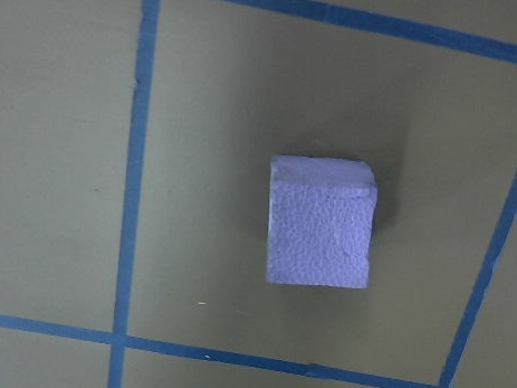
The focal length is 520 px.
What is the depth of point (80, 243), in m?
0.342
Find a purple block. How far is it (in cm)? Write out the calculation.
Position in the image: (322, 206)
Edge pixels: (269, 218), (370, 225)
Span in the image = sqrt((370 - 269)^2 + (225 - 218)^2) = 101 px
Actual span ≈ 5.3 cm
Depth = focal length * actual span / span in the image = 520 * 5.3 / 101 = 27.3 cm
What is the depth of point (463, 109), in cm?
31.2
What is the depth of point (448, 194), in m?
0.332
